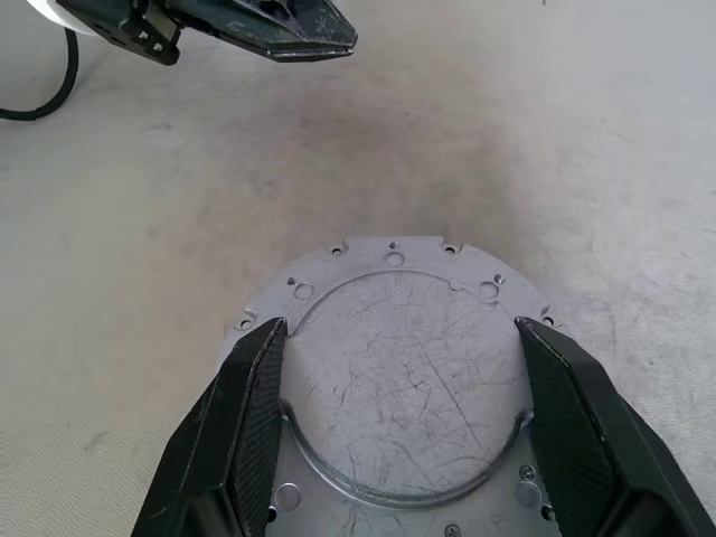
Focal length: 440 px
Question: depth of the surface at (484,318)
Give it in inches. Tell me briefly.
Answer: The surface at (484,318) is at a depth of 4.3 inches.

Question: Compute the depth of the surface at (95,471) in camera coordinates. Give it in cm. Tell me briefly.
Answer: From the viewpoint of this photo, the surface at (95,471) is 12.8 centimetres away.

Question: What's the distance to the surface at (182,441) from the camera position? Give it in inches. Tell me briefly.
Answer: From the lens, the surface at (182,441) is about 2.7 inches away.

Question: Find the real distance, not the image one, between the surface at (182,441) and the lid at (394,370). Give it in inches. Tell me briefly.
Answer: The 3D distance between the surface at (182,441) and the lid at (394,370) comes to 1.9 inches.

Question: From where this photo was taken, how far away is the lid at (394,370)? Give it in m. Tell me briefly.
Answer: The z-distance from the camera to the lid at (394,370) is 0.101 metres.

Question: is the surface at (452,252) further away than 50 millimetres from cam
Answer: Yes

